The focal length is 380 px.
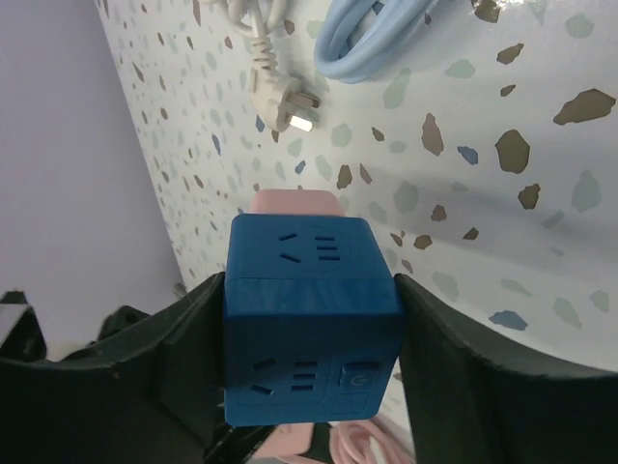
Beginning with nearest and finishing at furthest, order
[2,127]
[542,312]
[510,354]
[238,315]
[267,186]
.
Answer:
[510,354] < [238,315] < [542,312] < [267,186] < [2,127]

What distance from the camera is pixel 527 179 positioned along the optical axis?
0.164m

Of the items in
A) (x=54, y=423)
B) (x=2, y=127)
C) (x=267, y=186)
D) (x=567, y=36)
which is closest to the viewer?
(x=54, y=423)

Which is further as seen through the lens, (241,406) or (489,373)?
(241,406)

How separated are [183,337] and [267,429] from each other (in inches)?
6.55

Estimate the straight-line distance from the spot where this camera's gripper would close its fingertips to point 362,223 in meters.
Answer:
0.032

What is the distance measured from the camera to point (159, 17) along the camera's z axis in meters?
0.364

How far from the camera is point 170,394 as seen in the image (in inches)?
3.27

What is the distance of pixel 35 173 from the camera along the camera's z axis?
531 mm

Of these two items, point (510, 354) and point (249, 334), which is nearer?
point (510, 354)

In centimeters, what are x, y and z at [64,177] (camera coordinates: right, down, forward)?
(-37.2, -8.9, 55.4)

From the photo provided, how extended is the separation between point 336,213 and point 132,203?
0.551 metres

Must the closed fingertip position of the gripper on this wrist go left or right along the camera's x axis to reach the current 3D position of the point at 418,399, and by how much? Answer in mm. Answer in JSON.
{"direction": "right", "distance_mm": 31}

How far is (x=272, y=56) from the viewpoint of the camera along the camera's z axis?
0.232 metres

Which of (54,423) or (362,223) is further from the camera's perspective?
(362,223)

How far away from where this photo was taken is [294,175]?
0.294 meters

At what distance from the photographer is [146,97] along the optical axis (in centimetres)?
47.3

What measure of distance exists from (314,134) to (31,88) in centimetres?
47.2

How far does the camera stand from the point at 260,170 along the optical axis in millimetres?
330

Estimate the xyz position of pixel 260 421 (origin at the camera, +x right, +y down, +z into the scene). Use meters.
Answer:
(-0.020, 0.065, 0.134)

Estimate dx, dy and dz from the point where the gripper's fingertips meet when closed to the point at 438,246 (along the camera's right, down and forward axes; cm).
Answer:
(7.0, -1.3, 6.5)

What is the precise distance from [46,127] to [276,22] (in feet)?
1.512

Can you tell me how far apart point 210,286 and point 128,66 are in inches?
18.35

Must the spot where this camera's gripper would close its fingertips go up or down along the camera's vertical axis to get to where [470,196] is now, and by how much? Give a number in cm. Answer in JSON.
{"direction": "up", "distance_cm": 3.8}

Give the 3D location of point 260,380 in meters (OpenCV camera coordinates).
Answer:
(-0.018, 0.046, 0.123)

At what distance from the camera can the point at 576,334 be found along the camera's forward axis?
0.567ft

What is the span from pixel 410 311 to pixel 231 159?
0.285 m
